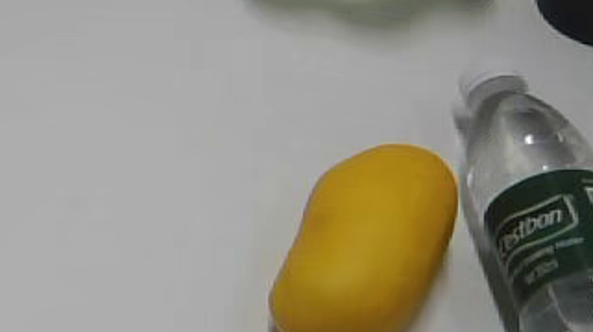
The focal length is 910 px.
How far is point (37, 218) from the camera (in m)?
0.443
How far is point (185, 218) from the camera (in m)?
0.449
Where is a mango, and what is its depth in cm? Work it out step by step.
Position in the image: (361, 268)
Endpoints: (301, 222), (433, 276)
Span in pixels = √((433 − 301)² + (276 − 222)²) = 143 px
Real span ≈ 6.1 cm
Distance = focal length × real span / span in pixels = 910 × 6.1 / 143 = 38.8 cm
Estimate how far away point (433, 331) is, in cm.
41.4
